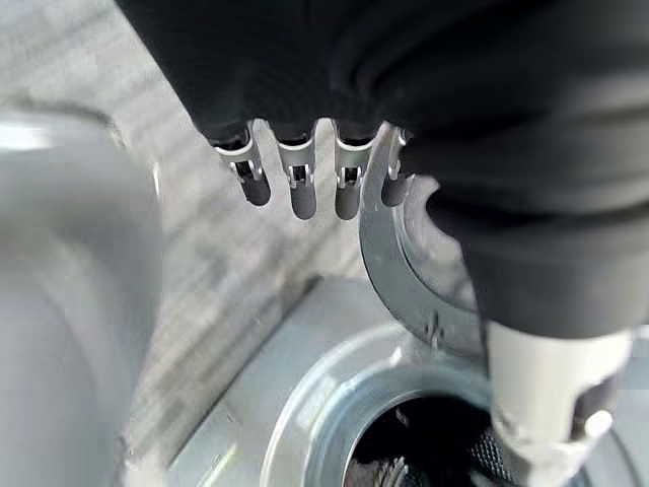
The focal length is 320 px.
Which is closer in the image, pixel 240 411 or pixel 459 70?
pixel 459 70

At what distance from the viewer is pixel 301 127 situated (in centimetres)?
10.5

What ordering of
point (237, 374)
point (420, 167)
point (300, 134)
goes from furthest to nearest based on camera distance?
point (237, 374), point (300, 134), point (420, 167)

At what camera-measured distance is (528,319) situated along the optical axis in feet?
0.21

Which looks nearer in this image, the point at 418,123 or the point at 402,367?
the point at 418,123

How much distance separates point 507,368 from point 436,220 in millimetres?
40

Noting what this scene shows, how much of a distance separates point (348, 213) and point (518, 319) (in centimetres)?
12.4

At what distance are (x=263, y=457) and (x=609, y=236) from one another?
1.666ft

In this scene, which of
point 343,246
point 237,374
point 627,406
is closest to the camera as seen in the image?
point 627,406

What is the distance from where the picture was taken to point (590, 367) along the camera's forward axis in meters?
0.07

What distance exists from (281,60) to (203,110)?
32mm

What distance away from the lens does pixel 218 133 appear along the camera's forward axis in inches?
3.99

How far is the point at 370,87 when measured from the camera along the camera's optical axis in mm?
60

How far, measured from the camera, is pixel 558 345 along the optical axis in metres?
0.07

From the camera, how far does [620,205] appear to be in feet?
0.16

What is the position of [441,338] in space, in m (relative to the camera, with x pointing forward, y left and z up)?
(0.445, -0.154, -0.107)

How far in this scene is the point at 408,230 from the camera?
477mm

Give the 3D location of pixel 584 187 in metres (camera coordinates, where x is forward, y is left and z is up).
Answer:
(0.047, -0.037, 0.011)

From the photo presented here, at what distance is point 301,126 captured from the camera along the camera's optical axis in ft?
0.33

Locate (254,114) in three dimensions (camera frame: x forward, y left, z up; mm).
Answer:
(84, 21, 39)

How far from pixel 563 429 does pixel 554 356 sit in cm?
2.5

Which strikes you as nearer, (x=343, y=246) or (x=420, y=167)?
(x=420, y=167)
